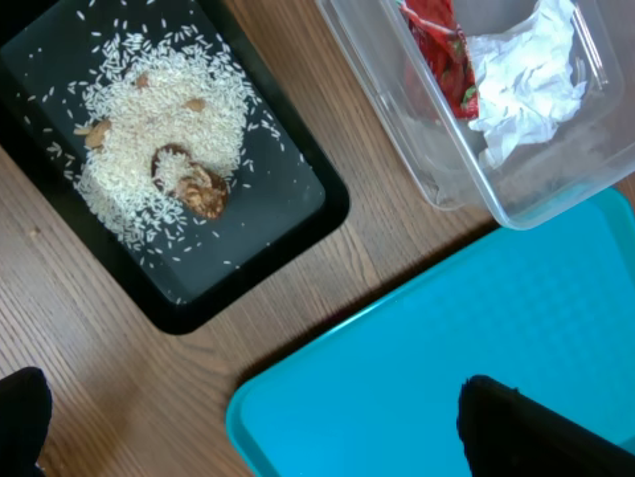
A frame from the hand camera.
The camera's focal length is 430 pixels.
Is the teal tray located at (539, 312) to the gripper's left or to its right? Right, that's it.
Is the black tray located at (289, 210) to the gripper's left or to its right? Right, that's it.
600 mm forward along the gripper axis — would that still leave it short of the teal tray located at (539, 312)? No.
How much further along its pointing direction must the tool tip go to reach the level of the black tray located at (289, 210)? Roughly is fine. I'd say 269 mm.
